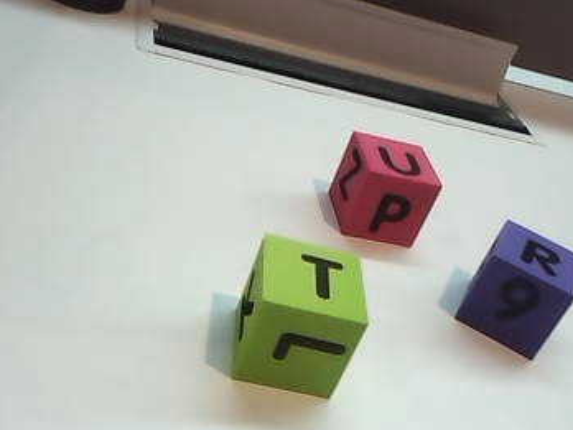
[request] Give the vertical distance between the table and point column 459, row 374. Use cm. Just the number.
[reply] 0.0
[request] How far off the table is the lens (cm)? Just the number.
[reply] 25.0
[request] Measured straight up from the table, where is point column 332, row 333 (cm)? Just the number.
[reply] 4.1
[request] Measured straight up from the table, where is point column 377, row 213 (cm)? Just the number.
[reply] 2.1
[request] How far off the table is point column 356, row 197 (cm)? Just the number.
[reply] 2.8
